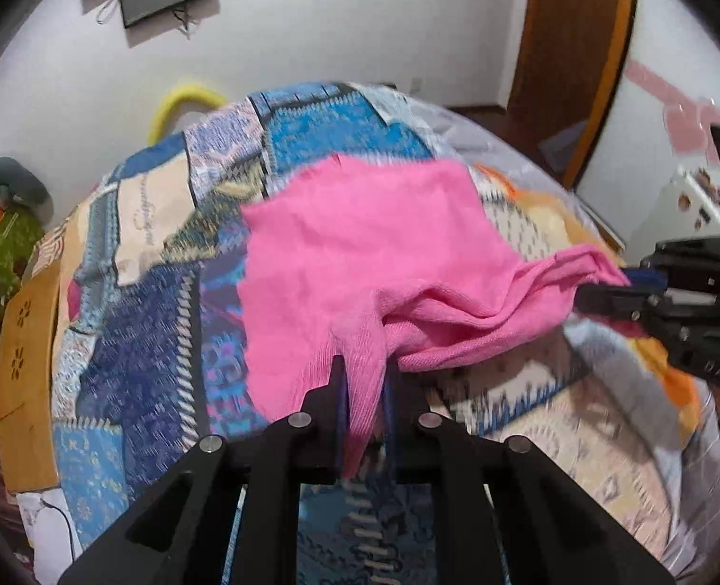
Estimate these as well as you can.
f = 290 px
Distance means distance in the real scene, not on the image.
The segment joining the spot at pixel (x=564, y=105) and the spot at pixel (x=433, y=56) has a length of 93 cm.
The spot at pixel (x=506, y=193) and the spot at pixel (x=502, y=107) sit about 213 cm from each other.
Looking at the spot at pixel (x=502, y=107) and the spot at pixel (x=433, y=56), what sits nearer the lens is the spot at pixel (x=433, y=56).
